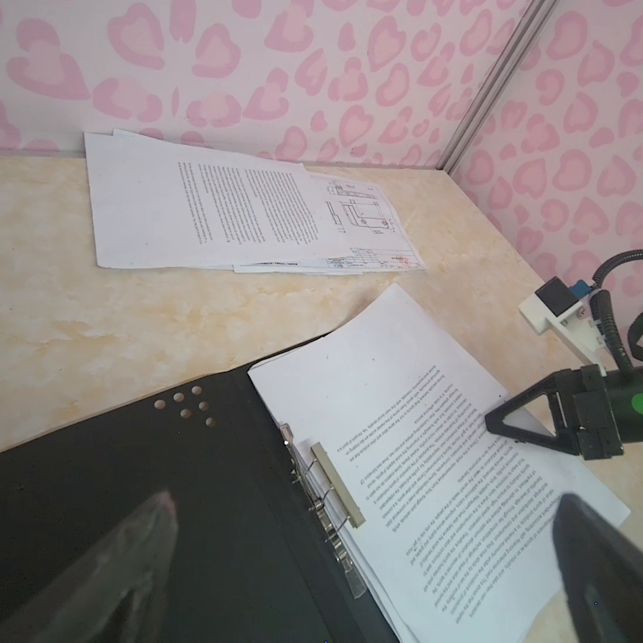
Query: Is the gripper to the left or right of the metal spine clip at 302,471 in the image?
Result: right
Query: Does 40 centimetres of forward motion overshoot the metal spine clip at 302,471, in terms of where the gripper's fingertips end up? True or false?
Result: True
